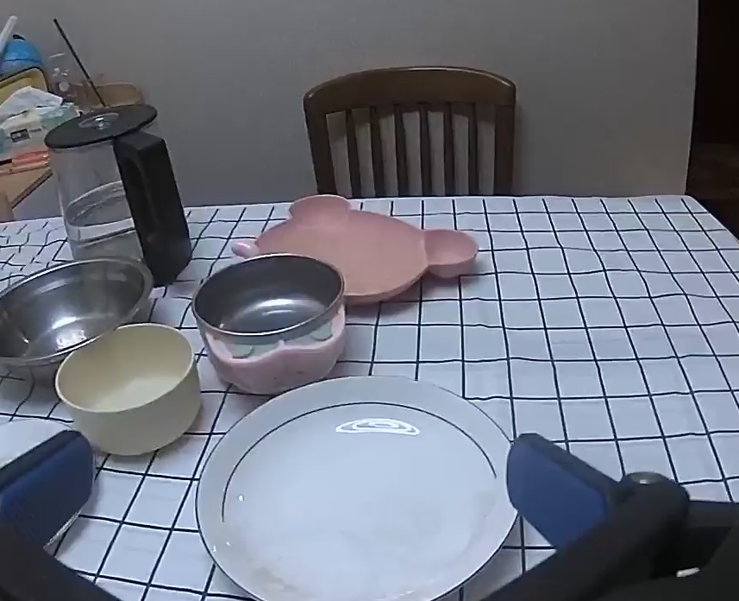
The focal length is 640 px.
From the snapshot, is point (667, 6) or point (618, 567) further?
point (667, 6)

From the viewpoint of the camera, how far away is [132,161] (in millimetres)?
565

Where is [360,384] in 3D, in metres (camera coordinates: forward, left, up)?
(0.465, 0.007, -0.061)

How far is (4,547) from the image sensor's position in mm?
64

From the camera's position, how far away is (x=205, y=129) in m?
1.394

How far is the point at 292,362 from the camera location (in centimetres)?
45.9

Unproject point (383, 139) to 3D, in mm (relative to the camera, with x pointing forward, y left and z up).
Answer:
(1386, -33, 353)

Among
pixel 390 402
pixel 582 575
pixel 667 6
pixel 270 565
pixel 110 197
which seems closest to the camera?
pixel 582 575

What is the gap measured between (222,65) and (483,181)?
0.633 metres

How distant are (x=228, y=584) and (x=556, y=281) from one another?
0.421 metres

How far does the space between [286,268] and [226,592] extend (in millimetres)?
287

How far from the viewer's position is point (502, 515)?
36.3cm

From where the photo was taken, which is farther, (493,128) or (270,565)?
(493,128)

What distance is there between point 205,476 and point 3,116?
96.3 cm

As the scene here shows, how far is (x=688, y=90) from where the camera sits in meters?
1.281

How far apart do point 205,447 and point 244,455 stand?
2.10 inches

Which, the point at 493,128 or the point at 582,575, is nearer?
the point at 582,575

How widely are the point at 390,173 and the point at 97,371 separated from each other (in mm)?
1027

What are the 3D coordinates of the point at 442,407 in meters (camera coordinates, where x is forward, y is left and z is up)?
(0.451, -0.053, -0.075)

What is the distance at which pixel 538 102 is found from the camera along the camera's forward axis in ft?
4.348

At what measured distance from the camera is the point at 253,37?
1.277m

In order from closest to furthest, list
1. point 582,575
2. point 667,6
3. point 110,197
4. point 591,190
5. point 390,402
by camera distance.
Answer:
1. point 582,575
2. point 390,402
3. point 110,197
4. point 667,6
5. point 591,190

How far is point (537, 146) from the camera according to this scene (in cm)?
137.9
